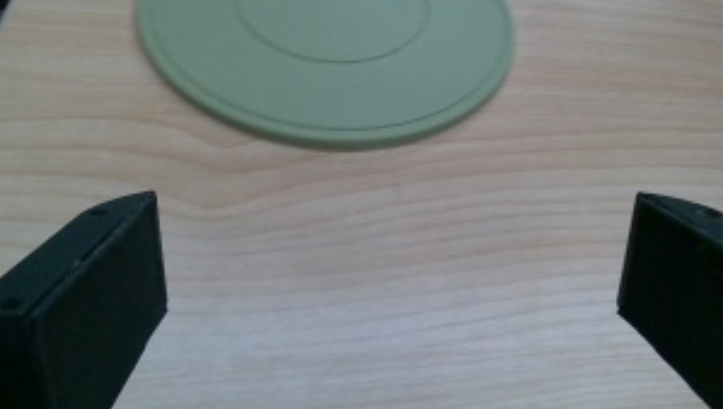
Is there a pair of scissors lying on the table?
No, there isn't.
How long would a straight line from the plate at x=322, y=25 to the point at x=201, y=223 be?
~10.0 cm.
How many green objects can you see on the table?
There is one green object.
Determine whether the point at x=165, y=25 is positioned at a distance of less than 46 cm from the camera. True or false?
True.
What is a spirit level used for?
A spirit level is used to check whether a surface is perfectly horizontal or vertical.
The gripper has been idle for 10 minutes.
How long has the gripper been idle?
It has been idle for 10 minutes.
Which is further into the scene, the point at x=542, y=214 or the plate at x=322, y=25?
The plate at x=322, y=25.
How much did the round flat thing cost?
I can't tell from a photo.
